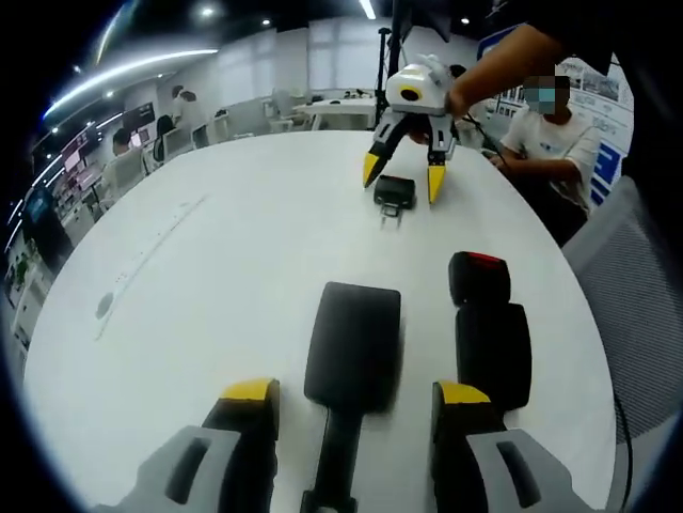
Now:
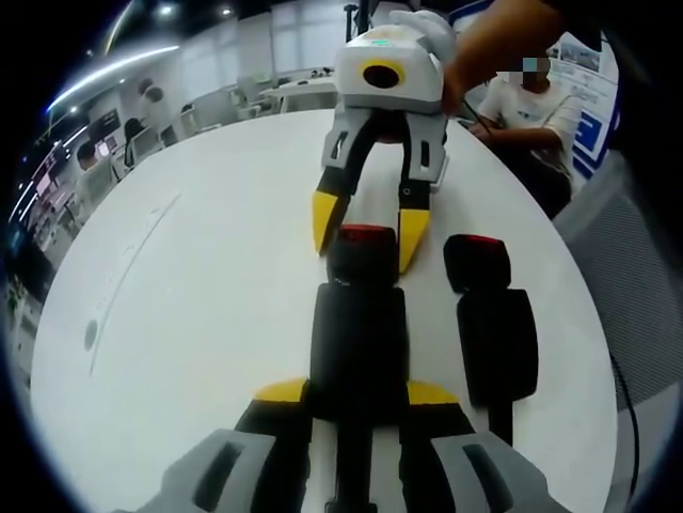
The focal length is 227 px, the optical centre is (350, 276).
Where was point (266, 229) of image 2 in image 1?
[286, 233]
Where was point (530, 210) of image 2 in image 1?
[541, 237]
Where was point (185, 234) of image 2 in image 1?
[210, 229]
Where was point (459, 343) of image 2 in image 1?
[454, 353]
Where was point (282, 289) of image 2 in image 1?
[294, 286]
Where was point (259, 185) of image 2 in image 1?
[285, 194]
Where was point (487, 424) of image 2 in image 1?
hidden
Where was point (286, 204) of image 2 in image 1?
[308, 213]
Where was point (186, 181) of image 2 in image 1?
[216, 182]
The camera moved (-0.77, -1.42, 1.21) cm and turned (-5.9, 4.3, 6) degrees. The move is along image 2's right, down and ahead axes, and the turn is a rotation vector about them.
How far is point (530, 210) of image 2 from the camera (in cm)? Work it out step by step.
Same point in image 1: (541, 237)
Lens distortion: too large to triangulate
Estimated depth ≈ 24.3 cm
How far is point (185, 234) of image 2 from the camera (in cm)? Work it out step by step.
Same point in image 1: (210, 229)
Lens distortion: too large to triangulate
Estimated depth ≈ 20.4 cm
